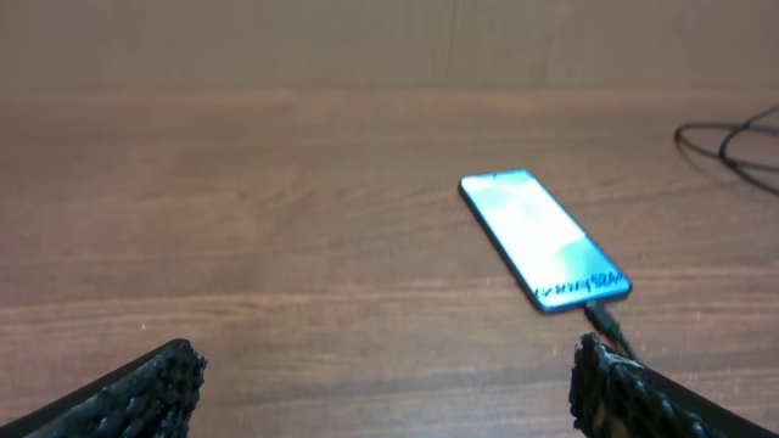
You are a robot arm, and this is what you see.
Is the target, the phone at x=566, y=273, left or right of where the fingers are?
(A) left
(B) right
B
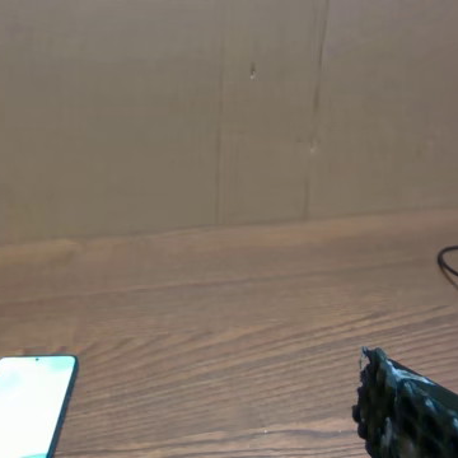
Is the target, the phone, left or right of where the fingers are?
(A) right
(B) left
B
